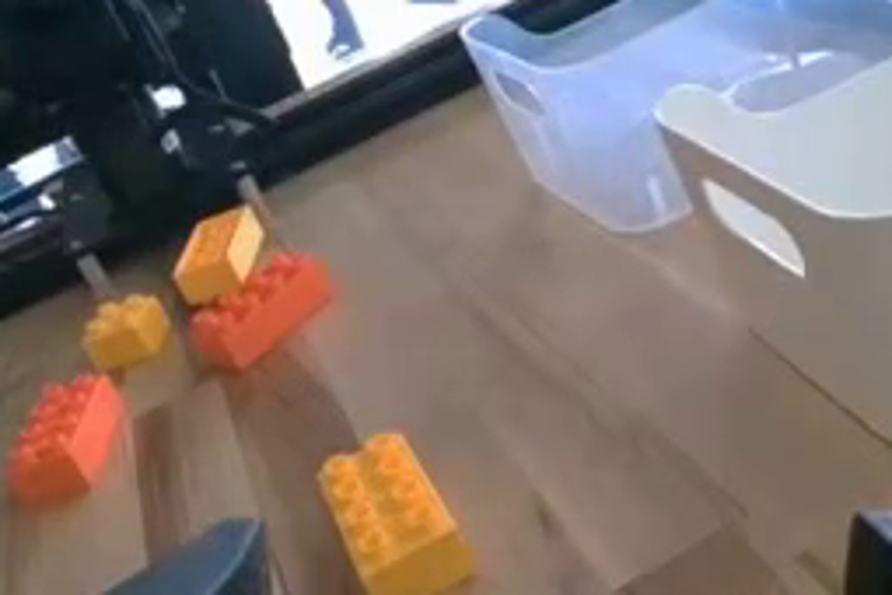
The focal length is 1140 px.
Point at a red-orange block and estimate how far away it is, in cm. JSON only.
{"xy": [250, 323], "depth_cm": 52.4}
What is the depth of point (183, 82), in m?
0.681
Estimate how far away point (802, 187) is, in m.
0.397
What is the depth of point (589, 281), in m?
0.476
